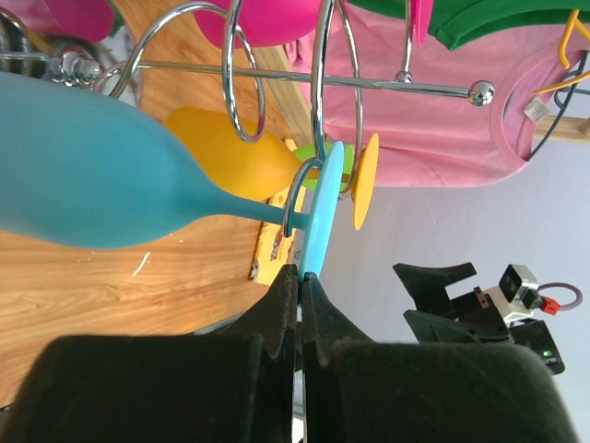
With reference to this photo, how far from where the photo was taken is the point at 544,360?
47.6cm

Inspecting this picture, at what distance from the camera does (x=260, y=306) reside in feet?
0.311

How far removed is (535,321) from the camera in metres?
0.487

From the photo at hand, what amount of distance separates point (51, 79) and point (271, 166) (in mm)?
172

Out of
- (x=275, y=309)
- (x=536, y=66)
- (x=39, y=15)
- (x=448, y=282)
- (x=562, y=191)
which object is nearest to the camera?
(x=275, y=309)

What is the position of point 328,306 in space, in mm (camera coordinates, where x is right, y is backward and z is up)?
(7, -96, -22)

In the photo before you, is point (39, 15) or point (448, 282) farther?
point (448, 282)

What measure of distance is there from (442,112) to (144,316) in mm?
611

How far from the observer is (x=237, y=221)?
608mm

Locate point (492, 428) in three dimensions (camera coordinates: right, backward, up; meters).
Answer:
(0.016, -0.030, -0.017)

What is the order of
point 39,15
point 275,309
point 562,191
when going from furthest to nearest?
point 562,191 → point 39,15 → point 275,309

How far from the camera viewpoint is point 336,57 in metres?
0.707

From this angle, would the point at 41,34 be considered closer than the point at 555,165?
Yes

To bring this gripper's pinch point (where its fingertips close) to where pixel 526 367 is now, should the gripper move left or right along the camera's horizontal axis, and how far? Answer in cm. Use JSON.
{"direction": "right", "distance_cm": 2.2}

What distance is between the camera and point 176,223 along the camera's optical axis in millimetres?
136

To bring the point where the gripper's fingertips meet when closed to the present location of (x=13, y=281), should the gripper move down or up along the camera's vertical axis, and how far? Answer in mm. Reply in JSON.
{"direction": "down", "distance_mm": 25}

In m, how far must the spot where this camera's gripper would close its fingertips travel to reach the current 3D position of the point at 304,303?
0.048

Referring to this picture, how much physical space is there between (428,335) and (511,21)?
374 millimetres

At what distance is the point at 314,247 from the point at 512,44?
659 millimetres

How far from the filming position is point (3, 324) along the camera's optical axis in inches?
10.80

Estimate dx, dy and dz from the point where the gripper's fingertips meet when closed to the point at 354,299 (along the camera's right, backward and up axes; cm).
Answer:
(13.9, -78.1, -17.4)

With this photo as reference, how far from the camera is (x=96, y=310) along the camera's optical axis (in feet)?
1.175

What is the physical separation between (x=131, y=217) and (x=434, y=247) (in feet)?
2.803

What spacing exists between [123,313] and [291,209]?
336mm

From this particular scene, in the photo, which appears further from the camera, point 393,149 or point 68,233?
point 393,149

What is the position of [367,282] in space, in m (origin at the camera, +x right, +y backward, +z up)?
(0.171, -0.923, -0.148)

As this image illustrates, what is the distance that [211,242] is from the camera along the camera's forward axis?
54.4cm
